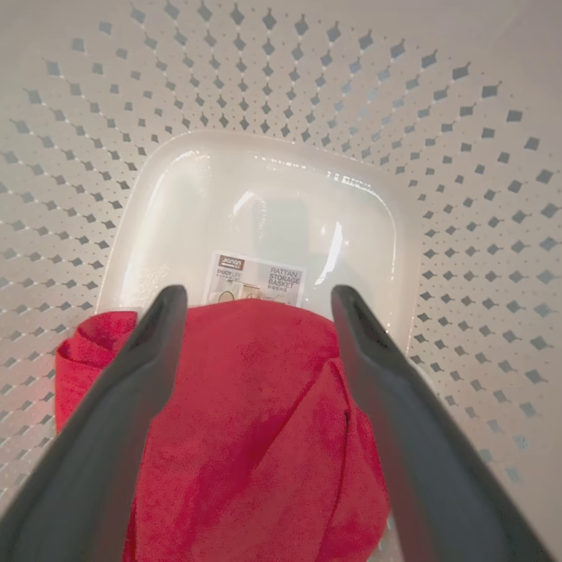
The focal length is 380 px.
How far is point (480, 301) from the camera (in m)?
0.176
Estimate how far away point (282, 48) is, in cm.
15.9
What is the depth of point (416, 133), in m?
0.182
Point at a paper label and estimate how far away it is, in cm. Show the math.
Location: (256, 282)
Edges: (213, 276), (299, 295)
Apparent size = sqrt((299 - 213)^2 + (295 - 276)^2) = 88 px
Physical size: about 5.7 cm
Depth = focal length * physical size / apparent size = 380 * 5.7 / 88 = 24.6 cm
